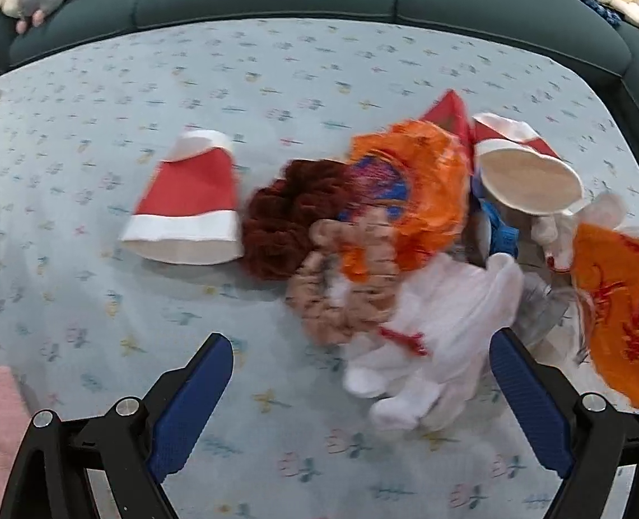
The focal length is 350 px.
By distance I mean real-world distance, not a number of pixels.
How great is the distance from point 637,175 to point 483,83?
209 millimetres

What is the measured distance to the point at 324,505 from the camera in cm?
15.5

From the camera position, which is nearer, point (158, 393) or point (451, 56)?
point (158, 393)

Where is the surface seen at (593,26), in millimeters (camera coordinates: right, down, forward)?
(723, -626, 543)

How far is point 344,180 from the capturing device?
0.217 metres

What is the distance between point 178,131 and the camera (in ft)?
0.925

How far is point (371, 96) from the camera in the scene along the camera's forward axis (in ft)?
0.969

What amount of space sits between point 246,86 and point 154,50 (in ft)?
0.622

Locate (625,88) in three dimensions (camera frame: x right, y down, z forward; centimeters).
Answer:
(81.3, -45.4, 56.4)

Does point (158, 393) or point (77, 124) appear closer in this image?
point (158, 393)

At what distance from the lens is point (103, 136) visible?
28.8 centimetres

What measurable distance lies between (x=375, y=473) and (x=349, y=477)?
0.014 metres

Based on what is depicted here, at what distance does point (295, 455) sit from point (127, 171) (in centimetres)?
25.8

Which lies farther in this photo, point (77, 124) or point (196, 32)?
point (196, 32)

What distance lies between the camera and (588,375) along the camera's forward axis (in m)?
0.173

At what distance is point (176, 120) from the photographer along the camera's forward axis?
29.0cm

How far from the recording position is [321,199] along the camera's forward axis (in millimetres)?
209

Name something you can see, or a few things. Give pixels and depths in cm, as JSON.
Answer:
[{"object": "pale blue floral-print cloth", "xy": [302, 56], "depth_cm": 33.2}]
